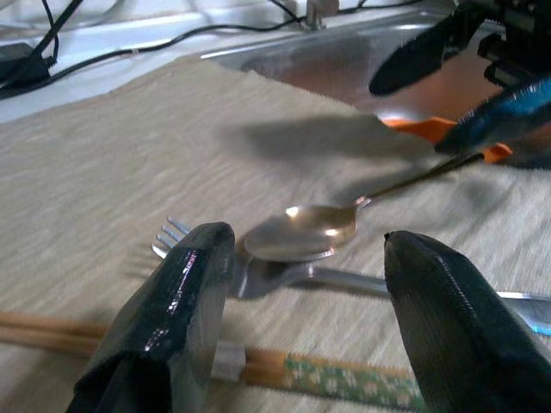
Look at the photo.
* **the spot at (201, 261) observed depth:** 76 mm
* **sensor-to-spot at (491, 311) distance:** 63 mm
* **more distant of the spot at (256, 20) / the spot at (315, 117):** the spot at (256, 20)
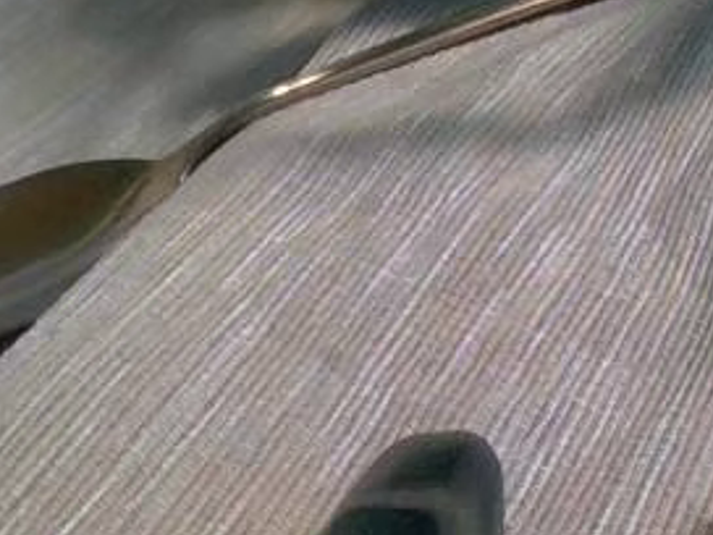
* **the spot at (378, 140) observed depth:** 164 mm
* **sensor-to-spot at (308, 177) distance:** 160 mm
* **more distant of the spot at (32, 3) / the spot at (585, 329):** the spot at (32, 3)
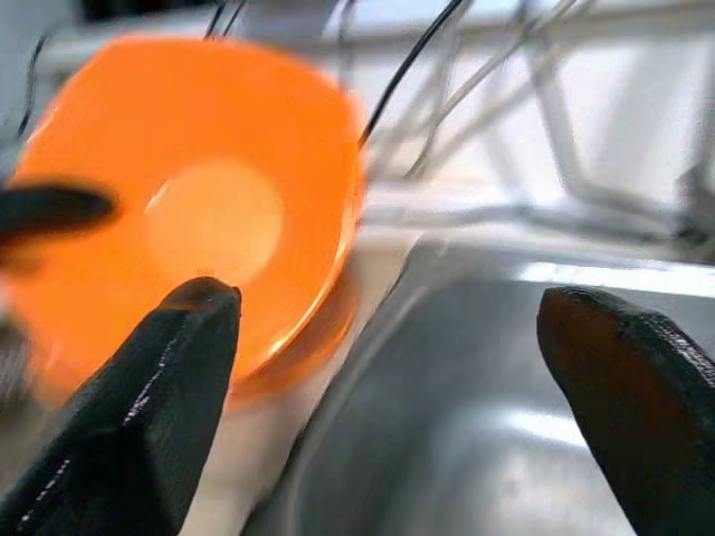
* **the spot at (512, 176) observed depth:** 469 mm
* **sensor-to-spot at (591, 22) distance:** 381 mm
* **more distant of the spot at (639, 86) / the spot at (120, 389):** the spot at (639, 86)
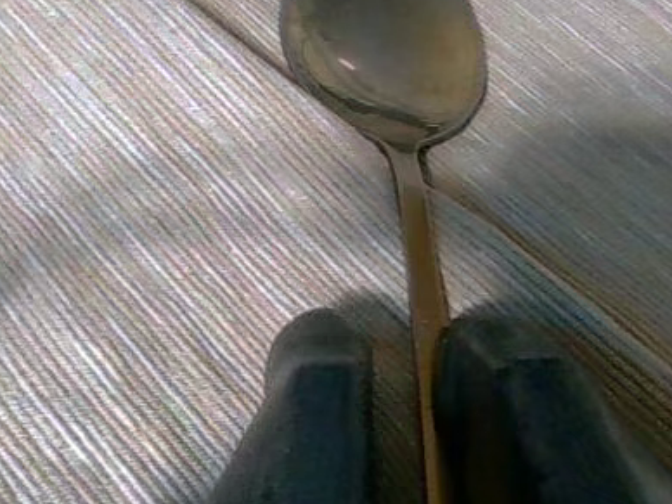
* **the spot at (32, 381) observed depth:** 100 mm
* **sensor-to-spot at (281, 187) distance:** 117 mm
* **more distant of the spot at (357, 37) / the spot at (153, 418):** the spot at (357, 37)
